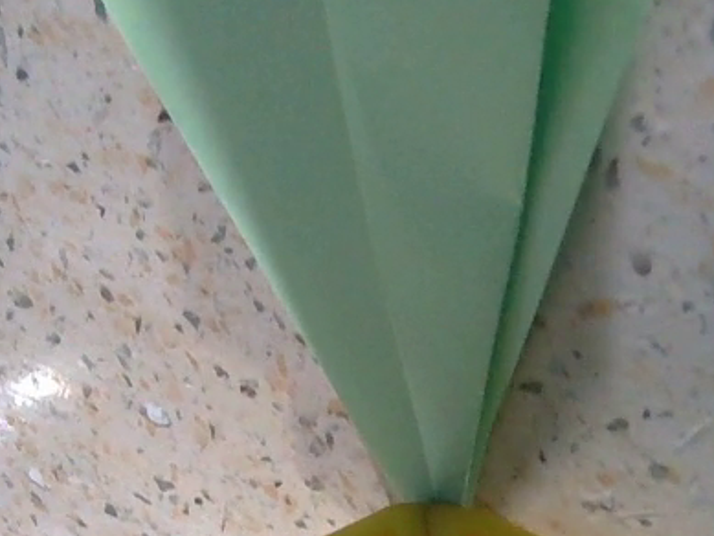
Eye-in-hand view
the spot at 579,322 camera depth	0.073 m
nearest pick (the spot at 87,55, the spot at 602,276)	the spot at 602,276
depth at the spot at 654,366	0.070 m
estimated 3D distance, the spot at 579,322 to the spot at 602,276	0.006 m
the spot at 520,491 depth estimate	0.084 m
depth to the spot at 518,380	0.079 m
